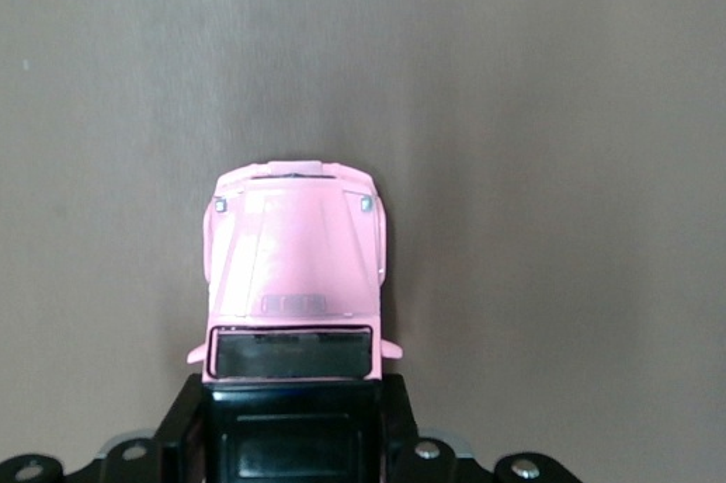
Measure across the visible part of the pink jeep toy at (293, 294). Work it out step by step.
True span ≈ 5.7 cm
Endpoints: (291, 161), (295, 377)
Apparent span = sqrt((295 - 291)^2 + (377 - 161)^2) = 216 px
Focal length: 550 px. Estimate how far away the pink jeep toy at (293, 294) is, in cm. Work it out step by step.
Distance from the camera = focal length * true span / apparent span = 550 * 5.7 / 216 = 14.5 cm
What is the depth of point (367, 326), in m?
0.137
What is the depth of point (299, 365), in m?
0.130
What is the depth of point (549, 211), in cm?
16.9
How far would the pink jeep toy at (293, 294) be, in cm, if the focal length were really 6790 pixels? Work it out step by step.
Distance from the camera = focal length * true span / apparent span = 6790 * 5.7 / 216 = 179.2 cm
